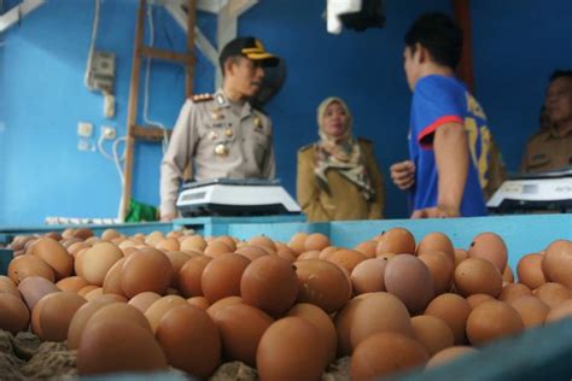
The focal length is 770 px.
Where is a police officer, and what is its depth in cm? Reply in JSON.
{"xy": [221, 128], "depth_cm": 337.9}
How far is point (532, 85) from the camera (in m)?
4.490
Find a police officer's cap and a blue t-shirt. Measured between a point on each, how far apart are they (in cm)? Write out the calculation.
Police officer's cap: at (247, 51), depth: about 327.7 cm
Blue t-shirt: at (421, 132), depth: about 245.2 cm
Gap across the image: about 71.9 cm
Depth gap = 327.7 - 245.2 = 82.5 cm
Total distance = sqrt(gap across the image^2 + depth gap^2) = sqrt(71.9^2 + 82.5^2) = 109.4 cm
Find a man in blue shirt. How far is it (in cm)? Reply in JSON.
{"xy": [442, 127], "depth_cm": 236.5}
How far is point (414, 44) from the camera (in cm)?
255.0
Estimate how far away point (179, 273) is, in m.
1.573
